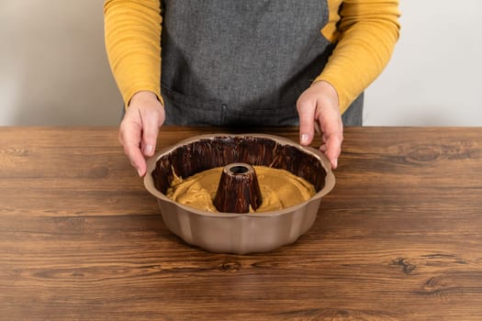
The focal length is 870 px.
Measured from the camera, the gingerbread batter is 127cm away.
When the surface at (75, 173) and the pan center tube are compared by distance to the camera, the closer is the pan center tube.
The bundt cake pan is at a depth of 112cm.
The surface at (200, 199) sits 122cm from the camera.
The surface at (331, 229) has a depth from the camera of 123cm.
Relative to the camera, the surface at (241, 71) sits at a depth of 152cm.
